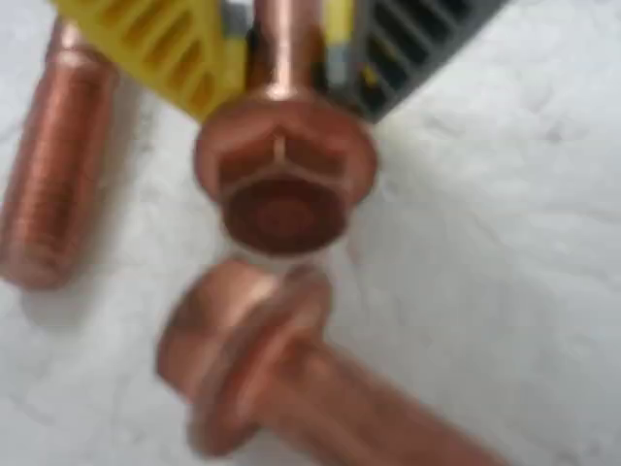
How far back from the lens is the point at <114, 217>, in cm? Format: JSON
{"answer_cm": 11}

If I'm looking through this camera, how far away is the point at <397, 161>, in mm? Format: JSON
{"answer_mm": 113}

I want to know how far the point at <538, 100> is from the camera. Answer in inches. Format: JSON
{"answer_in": 4}

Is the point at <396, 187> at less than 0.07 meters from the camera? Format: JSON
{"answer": false}

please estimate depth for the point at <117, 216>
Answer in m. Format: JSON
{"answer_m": 0.11}

